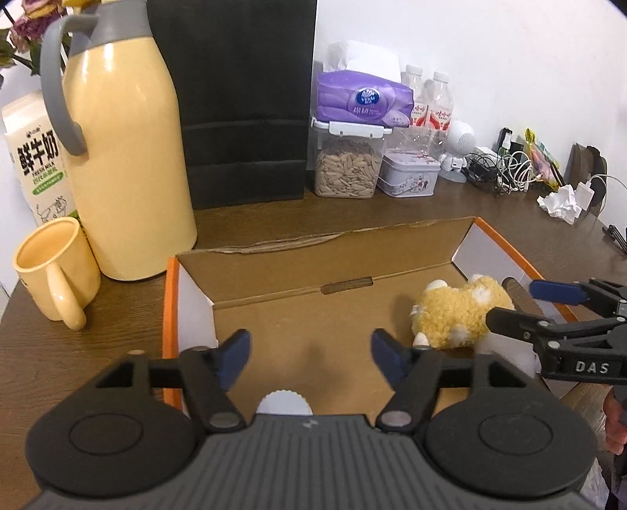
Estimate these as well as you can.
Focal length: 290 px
Does the black paper bag near [243, 110] lie farther from the camera than the seed container near [347, 165]? True or false? False
What distance separates the yellow thermos near [125, 157] from the camera? In cm, please. Round it. 21
I need to know which of the open cardboard box near [171, 298] and the tin near [410, 175] is farther from the camera. tin
Distance of the spot at pixel [428, 113] from the lens? In cm, please. Round it. 48
The seed container near [347, 165] from the open cardboard box near [171, 298], distance? In cm, please. Round it. 32
Camera-to-spot at pixel [134, 356] range? In cm, please. Round it. 8
Please determine how far apart the black paper bag near [243, 110] and the tin near [410, 175] are. In cm, please. Round it. 28
For the spot at pixel [229, 500] and the spot at pixel [180, 314], which is farther from the camera? spot at pixel [180, 314]
